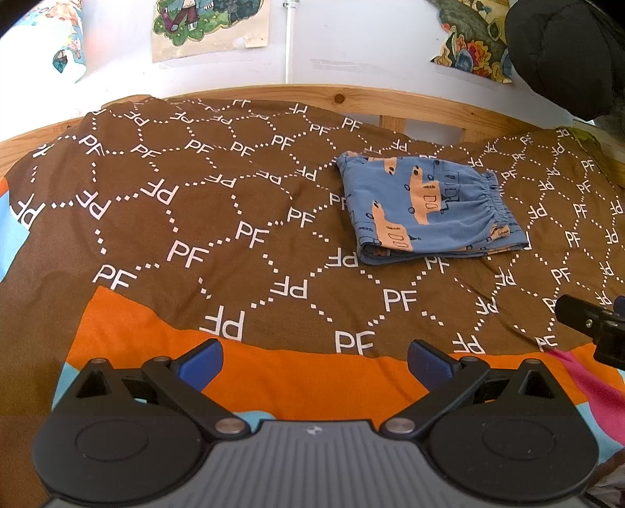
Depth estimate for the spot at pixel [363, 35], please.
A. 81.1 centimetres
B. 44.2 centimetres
B. 44.2 centimetres
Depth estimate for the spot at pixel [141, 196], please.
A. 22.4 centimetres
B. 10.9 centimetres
A. 22.4 centimetres
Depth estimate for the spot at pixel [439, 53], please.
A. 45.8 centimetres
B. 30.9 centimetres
A. 45.8 centimetres
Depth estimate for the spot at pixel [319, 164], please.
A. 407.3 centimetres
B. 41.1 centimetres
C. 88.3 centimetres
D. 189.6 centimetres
B. 41.1 centimetres
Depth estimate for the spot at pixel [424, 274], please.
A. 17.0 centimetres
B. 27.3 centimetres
B. 27.3 centimetres
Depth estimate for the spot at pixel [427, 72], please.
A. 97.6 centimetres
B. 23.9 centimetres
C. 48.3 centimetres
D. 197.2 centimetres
C. 48.3 centimetres
